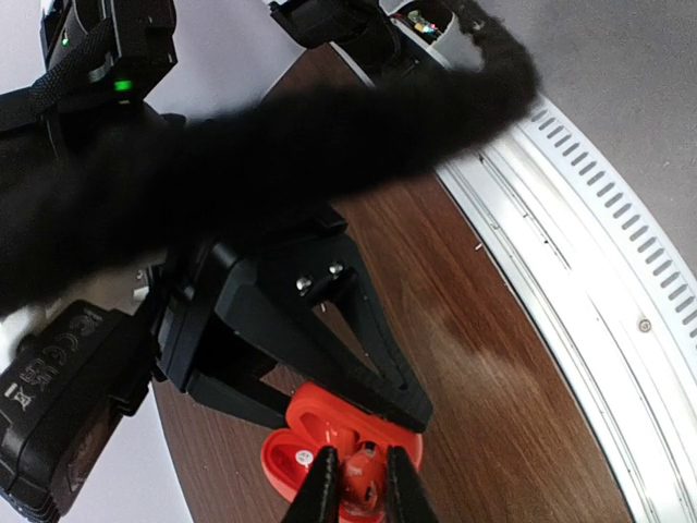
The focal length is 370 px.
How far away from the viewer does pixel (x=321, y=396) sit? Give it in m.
0.109
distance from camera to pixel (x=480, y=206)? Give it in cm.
31.0
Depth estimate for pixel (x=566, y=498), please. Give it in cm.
22.8
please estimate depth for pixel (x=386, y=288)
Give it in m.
0.359
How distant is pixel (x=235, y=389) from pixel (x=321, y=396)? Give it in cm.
3.2
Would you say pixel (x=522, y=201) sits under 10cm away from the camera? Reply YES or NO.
NO
